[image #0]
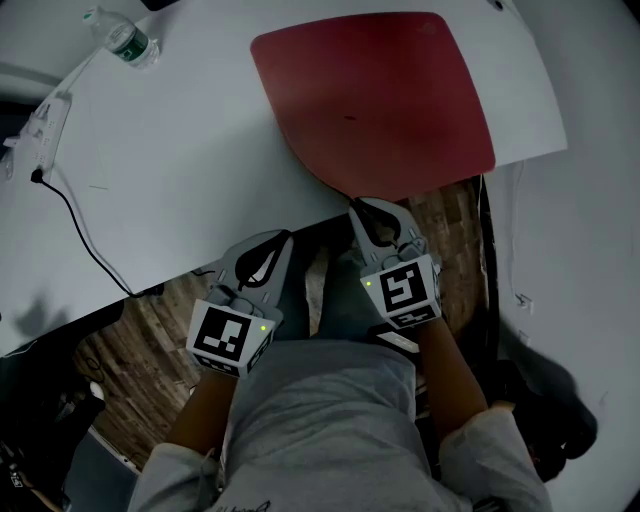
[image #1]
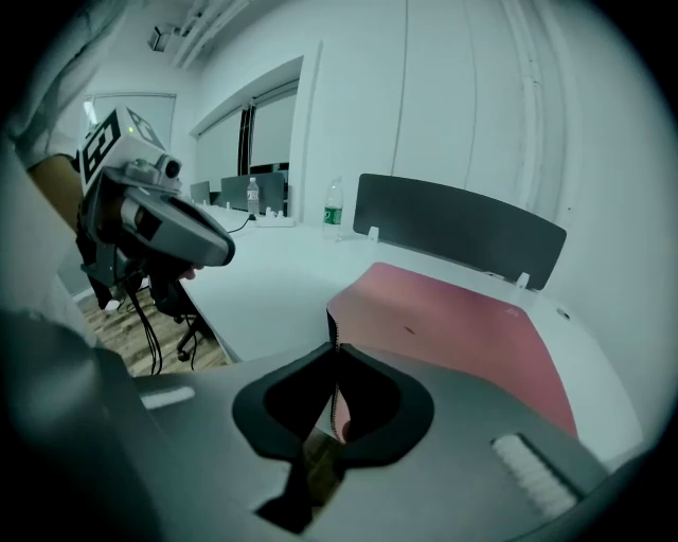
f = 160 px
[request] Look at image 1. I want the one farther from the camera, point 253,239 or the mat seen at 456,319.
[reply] Point 253,239 is further away.
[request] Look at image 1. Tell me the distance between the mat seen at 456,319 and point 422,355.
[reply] They're about 5.0 inches apart.
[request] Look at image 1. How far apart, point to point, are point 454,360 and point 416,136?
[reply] The distance is about 29.3 inches.
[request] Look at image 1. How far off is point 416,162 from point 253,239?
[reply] Looks like 27.6 inches.
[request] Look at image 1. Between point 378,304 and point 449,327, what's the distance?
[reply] I'd say 5.2 inches.
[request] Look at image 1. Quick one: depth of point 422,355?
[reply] 7.4 inches or so.
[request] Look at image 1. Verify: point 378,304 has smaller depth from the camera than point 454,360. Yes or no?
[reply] no
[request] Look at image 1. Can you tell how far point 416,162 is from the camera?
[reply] About 21.3 inches from the camera.
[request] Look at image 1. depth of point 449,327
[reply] Its depth is about 9.3 inches.
